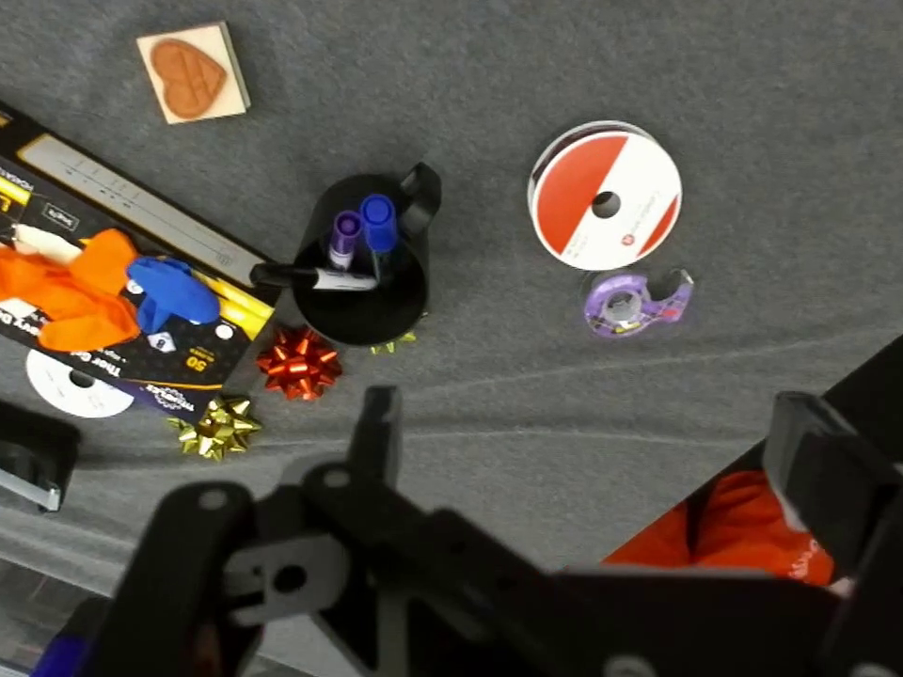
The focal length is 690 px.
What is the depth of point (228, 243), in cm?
48.7
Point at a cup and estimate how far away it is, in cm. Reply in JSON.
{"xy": [360, 314], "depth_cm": 44.7}
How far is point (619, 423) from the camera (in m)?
0.605
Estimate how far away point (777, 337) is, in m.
0.557
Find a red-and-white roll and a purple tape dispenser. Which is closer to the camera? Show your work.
Red-and-white roll: at (606, 197), depth ≈ 47.1 cm
Purple tape dispenser: at (624, 306), depth ≈ 51.9 cm
Depths: 47.1 < 51.9
Closer: red-and-white roll
